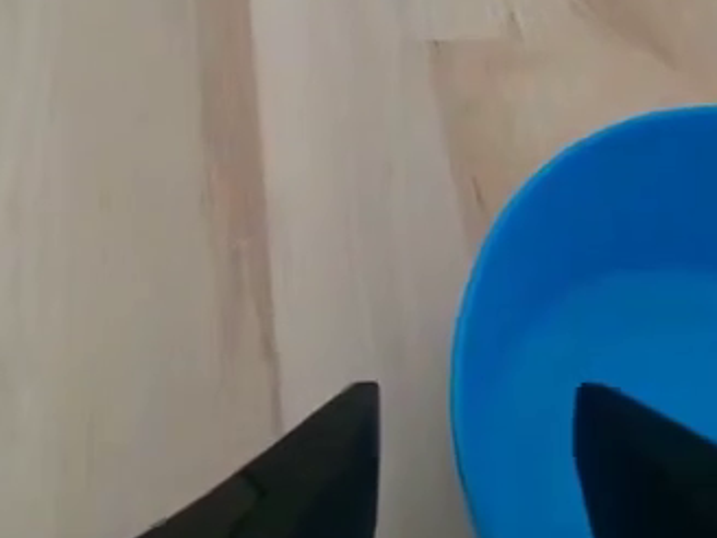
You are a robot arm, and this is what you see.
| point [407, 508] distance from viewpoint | 14 centimeters |
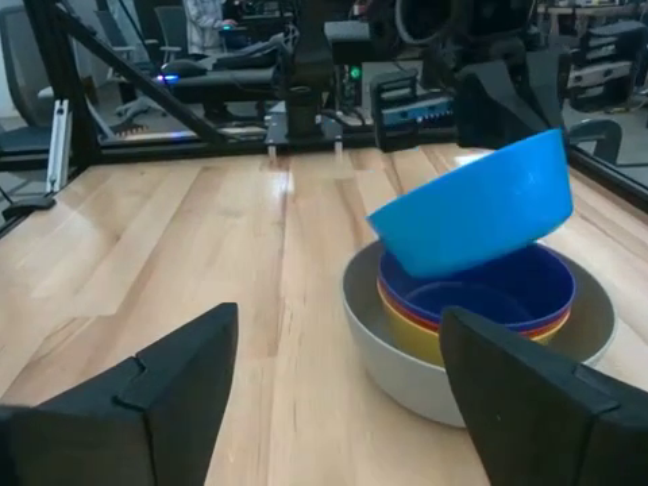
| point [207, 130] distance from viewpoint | 72 centimeters |
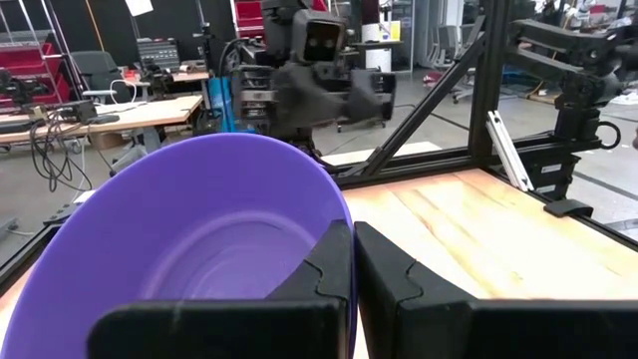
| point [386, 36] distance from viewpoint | 360 centimeters |
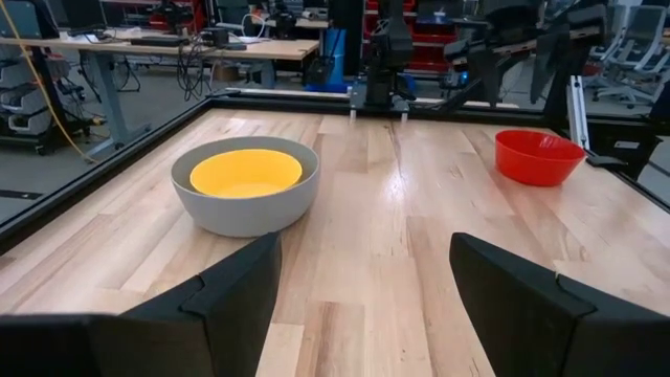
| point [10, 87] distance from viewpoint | 215 centimeters |
